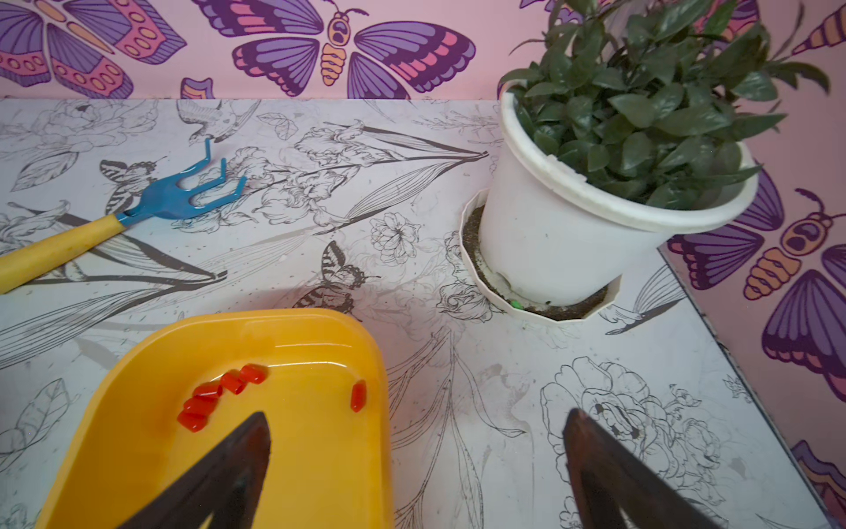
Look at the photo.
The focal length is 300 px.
Sideways move to line up with the potted plant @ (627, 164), please. No need to be exact. Don't use digits. twelve centimetres right
Is the potted plant higher or lower than the gripper's aim point in the wrist camera, and by what distance? No need to be exact. Don't use digits. six centimetres up
